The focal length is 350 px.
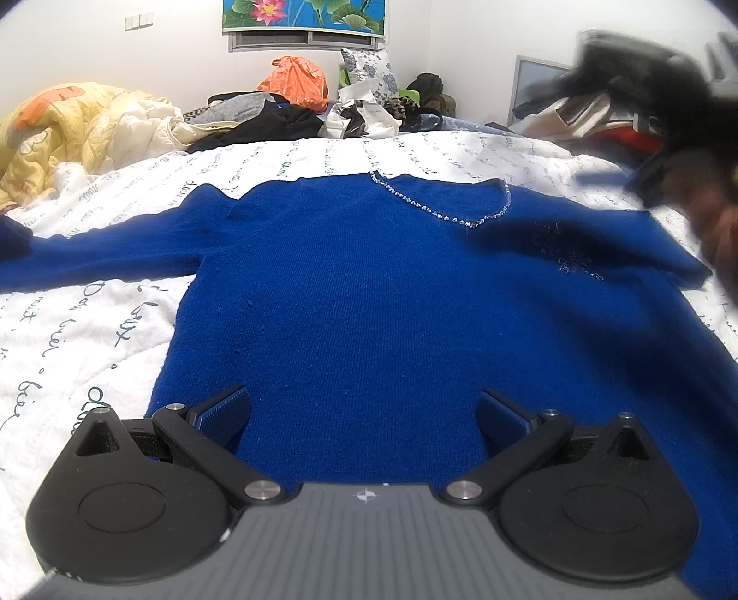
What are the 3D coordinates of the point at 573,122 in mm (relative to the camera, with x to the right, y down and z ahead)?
(1002, -909, 1236)

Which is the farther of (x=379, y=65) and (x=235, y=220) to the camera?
(x=379, y=65)

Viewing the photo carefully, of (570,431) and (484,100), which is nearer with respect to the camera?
(570,431)

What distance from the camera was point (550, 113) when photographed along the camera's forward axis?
1297 mm

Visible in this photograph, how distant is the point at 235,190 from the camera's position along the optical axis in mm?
387

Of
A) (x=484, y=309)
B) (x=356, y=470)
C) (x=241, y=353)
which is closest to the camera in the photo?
(x=356, y=470)

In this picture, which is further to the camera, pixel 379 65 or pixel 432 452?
pixel 379 65

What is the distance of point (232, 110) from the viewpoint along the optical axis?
0.82 m

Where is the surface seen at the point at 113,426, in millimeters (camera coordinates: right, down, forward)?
(-69, 31, 73)

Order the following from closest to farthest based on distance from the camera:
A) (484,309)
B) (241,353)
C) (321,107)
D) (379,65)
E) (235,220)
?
(241,353)
(484,309)
(235,220)
(321,107)
(379,65)

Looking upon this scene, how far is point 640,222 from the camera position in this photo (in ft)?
1.04

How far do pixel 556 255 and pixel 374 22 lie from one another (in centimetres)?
273.0

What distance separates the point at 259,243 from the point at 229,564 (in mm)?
255

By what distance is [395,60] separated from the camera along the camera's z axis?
7.307 ft

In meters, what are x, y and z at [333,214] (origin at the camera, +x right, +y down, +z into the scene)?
(-0.028, -0.094, 0.319)

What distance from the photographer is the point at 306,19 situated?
168.1 centimetres

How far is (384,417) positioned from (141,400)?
0.401 ft

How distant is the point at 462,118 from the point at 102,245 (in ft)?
9.34

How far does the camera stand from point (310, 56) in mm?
1876

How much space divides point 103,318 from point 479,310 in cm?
25.5

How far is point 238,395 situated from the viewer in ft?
0.44

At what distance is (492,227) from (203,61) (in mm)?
2155

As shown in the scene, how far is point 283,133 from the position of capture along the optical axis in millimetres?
671
